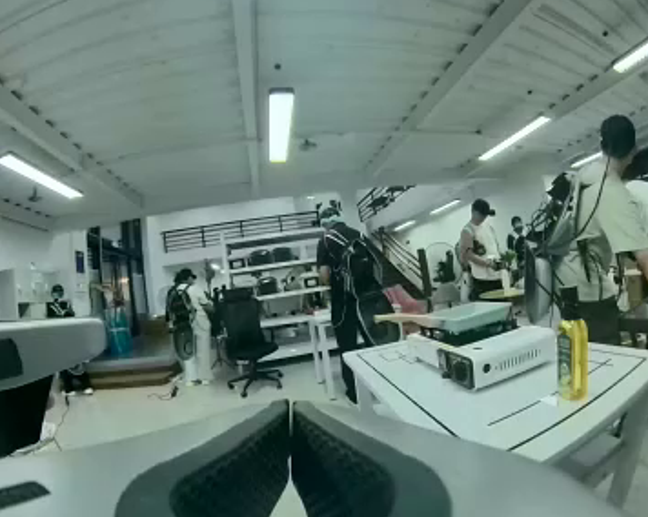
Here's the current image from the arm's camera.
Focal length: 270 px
Question: What distance separates the stove located at <496, 355> from the camera? Use meters.
Answer: ~0.58 metres

Question: Depth of the spot at <354, 82> from the viewer? Use meters.
Answer: ~2.58 metres

Question: At what distance from the camera does the spot at <177, 99> appear? Use meters.
Answer: ~2.21 metres

Question: Am I right that the spot at <57, 137> is closer to the camera than the spot at <508, 357>, or not? Answer yes or no.
Answer: no

Question: Depth to the spot at <170, 144>, please. Use meters.
Answer: ~2.93 metres

Question: Of the spot at <241, 306> and the spot at <293, 55>, which has the smaller depth?
Answer: the spot at <293, 55>

